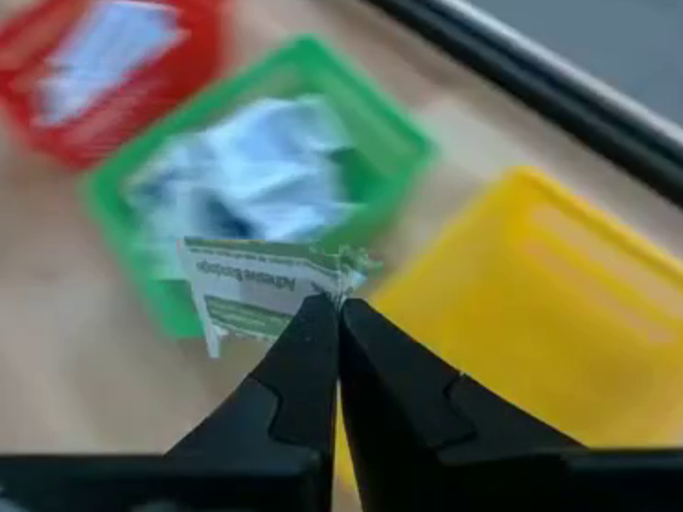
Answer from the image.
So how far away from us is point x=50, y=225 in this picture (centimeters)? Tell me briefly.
About 36.5 centimetres.
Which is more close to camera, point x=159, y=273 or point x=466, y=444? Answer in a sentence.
Point x=466, y=444 sits closer.
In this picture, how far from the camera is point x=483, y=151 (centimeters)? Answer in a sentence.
It's roughly 34.9 centimetres from the lens.
